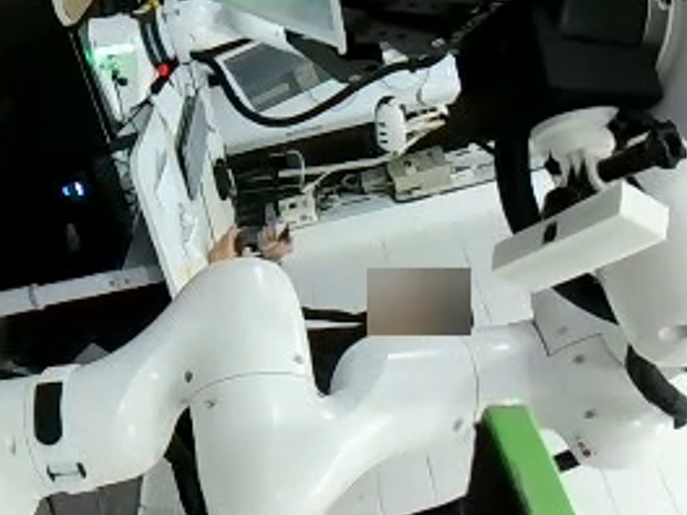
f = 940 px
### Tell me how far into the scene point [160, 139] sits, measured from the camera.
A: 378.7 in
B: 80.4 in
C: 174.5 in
B

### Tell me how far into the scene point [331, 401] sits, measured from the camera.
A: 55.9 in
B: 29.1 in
B

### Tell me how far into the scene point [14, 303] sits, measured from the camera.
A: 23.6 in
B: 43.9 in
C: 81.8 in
C

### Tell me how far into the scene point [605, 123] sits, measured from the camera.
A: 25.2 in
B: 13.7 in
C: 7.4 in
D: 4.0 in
B

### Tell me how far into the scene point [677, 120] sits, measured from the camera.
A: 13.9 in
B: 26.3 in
A

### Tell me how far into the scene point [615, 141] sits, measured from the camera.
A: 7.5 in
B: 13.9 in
B

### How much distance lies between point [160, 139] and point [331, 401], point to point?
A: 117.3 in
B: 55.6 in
B

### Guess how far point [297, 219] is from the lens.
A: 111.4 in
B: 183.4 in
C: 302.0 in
B

